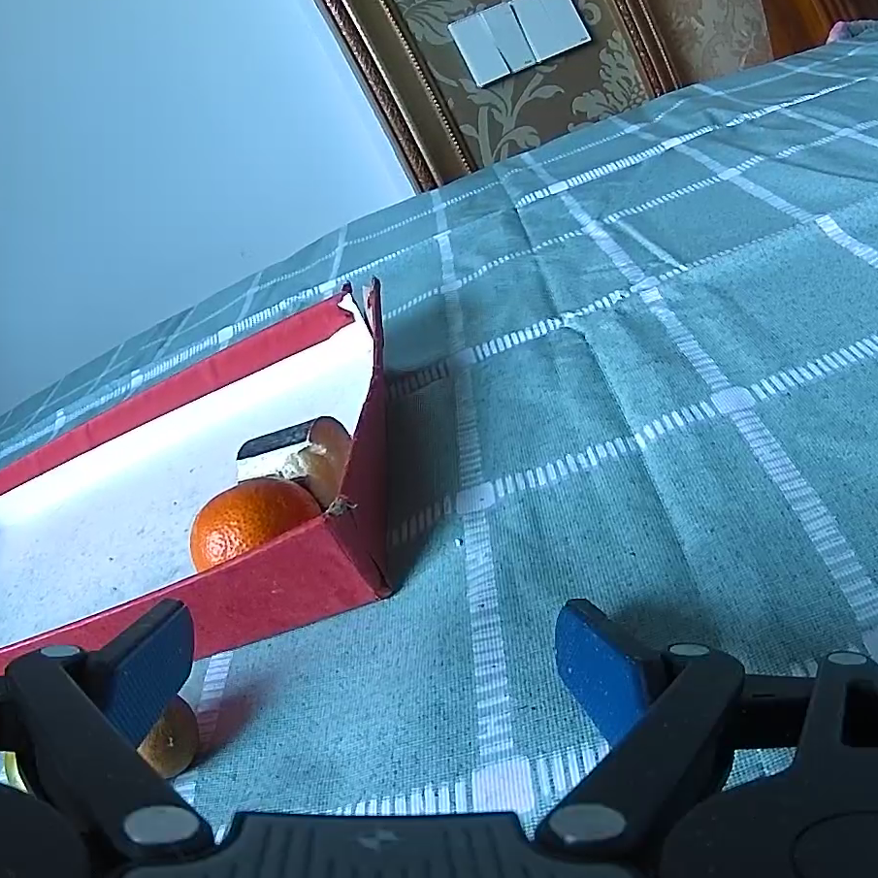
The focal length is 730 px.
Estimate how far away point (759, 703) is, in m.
0.082
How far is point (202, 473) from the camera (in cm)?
34.4
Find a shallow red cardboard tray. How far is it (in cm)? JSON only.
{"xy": [321, 569], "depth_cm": 20.4}
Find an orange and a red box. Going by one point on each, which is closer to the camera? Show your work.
Orange: at (256, 511), depth ≈ 21.2 cm
Red box: at (14, 555), depth ≈ 37.5 cm
Compare the depths: 21.2 < 37.5
Answer: orange
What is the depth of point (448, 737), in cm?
15.7
